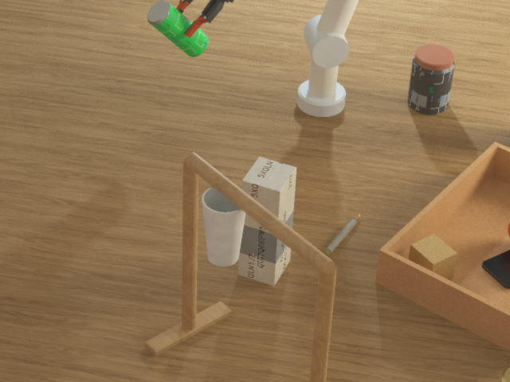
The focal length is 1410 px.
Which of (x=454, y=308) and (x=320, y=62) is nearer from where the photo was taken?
(x=454, y=308)

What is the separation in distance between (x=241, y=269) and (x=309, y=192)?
267 millimetres

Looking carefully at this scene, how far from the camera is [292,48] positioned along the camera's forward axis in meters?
3.029

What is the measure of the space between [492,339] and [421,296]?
0.142 metres

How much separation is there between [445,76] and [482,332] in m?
0.637

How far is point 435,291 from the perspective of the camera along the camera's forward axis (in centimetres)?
238.4

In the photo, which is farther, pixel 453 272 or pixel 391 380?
pixel 453 272

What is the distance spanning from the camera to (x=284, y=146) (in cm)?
276.1

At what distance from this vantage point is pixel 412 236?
2491 mm

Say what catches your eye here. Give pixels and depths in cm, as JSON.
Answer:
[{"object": "cup", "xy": [221, 228], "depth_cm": 206.7}, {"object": "box", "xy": [434, 256], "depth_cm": 242.6}]

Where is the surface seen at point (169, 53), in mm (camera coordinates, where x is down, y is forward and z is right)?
(-291, 2997, -182)

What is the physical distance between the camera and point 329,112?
283.0cm

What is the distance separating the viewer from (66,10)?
3114 millimetres

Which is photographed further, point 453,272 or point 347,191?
point 347,191

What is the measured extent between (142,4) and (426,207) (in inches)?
37.53

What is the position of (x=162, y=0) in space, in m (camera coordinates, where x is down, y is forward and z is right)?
(-0.358, 2.656, -0.174)

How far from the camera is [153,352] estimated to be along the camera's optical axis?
7.565 ft

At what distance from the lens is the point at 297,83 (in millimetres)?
2928
